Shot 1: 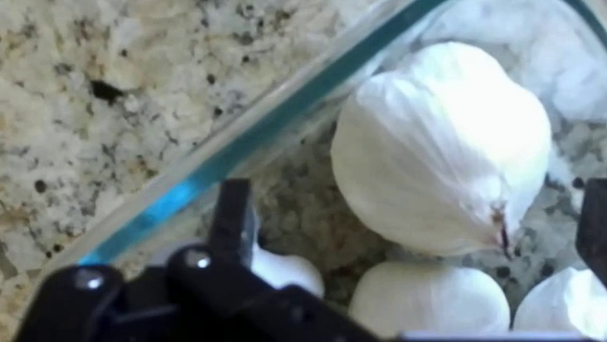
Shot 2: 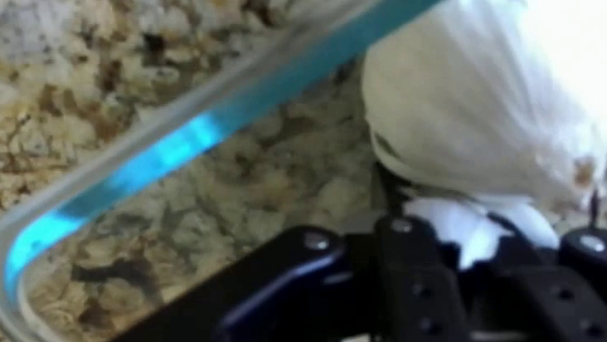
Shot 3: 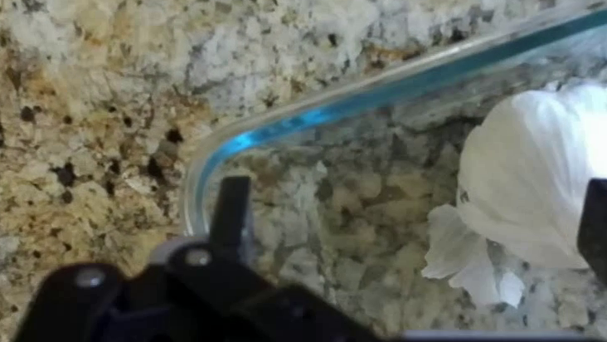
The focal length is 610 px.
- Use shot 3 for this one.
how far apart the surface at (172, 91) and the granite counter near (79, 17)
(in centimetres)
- 5.3 cm
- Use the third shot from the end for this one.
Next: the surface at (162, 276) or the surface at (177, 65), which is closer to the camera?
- The surface at (162, 276)
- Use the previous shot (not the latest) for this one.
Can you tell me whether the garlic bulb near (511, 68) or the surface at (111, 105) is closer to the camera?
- The garlic bulb near (511, 68)
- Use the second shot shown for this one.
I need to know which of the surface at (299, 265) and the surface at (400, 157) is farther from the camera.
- The surface at (400, 157)
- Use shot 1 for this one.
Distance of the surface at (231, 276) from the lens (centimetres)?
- 11.0 cm
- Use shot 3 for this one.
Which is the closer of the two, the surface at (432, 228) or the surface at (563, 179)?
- The surface at (563, 179)
